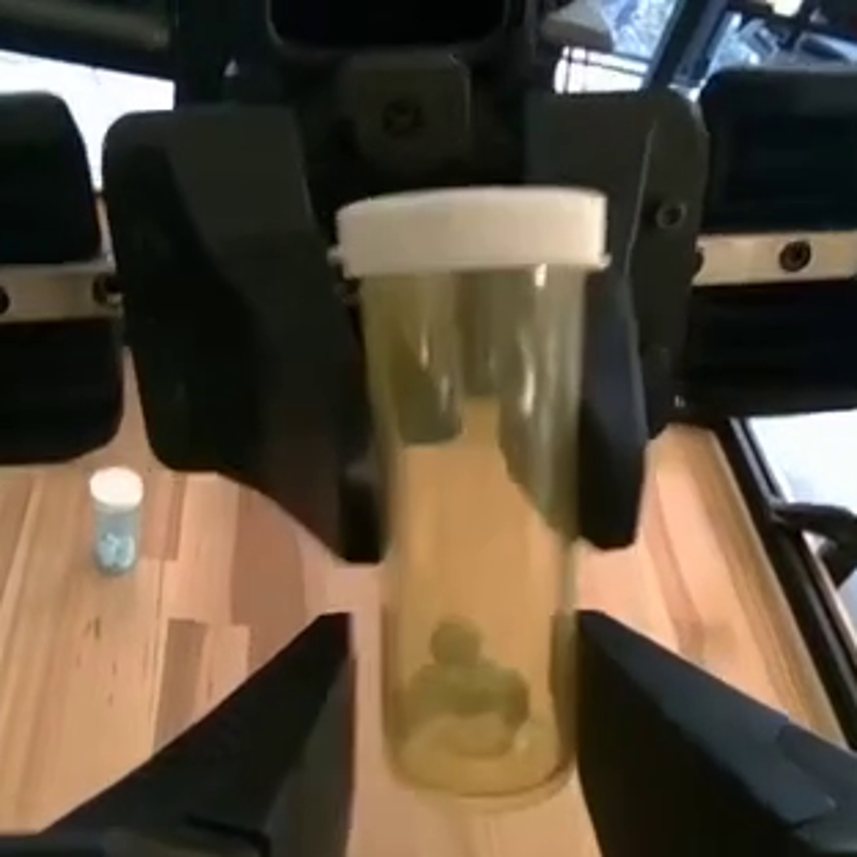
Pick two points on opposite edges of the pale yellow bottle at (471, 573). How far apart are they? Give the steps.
Real size ≈ 6.3 cm
Edge pixels: (471, 190), (471, 797)
Size in pixels = 797 − 190 = 607 px
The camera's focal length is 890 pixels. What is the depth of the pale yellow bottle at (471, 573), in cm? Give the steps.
Distance from the camera = focal length × real size ÷ size in pixels = 890 × 6.3 ÷ 607 = 9.2 cm
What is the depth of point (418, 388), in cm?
9.1
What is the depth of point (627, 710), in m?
0.085
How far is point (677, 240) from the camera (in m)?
0.145
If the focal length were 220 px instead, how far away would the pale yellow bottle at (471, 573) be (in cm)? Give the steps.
Distance from the camera = focal length × real size ÷ size in pixels = 220 × 6.3 ÷ 607 = 2.3 cm
